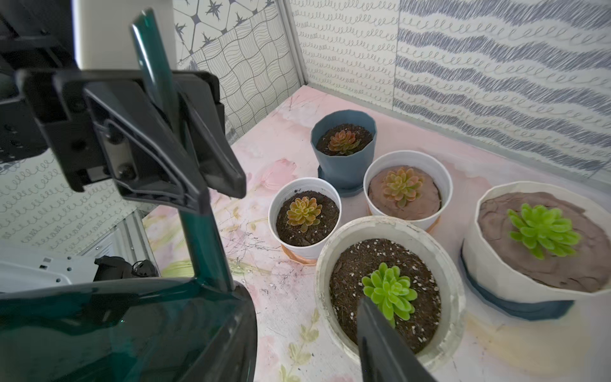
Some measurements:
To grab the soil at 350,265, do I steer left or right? right
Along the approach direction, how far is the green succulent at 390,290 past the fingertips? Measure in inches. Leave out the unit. 4.5
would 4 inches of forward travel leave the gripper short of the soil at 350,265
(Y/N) Y
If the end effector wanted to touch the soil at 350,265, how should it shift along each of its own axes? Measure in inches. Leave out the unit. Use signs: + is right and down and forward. [2.6, 5.6, 6.5]
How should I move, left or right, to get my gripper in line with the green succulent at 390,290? right
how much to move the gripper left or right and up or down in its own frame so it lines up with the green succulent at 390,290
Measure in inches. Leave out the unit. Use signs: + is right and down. [4.1, 5.1]
